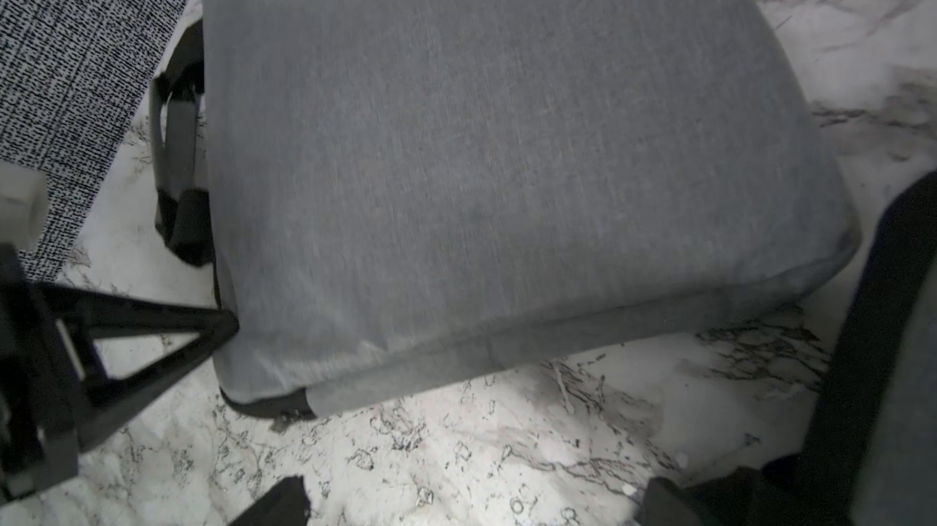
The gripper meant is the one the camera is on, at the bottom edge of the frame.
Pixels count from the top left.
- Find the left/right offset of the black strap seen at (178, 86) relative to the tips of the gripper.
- 24.3cm left
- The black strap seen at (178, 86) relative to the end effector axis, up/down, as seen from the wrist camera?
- 10.9cm up
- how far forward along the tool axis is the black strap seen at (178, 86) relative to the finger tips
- ~26.1cm
